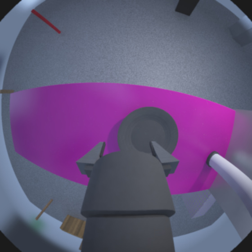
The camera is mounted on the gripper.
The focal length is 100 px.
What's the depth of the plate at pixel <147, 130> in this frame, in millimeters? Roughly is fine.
387
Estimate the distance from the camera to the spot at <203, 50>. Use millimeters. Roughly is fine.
959
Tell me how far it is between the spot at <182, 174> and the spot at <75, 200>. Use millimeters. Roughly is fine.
2409
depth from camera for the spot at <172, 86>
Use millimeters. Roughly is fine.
1138
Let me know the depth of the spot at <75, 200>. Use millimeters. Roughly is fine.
1682
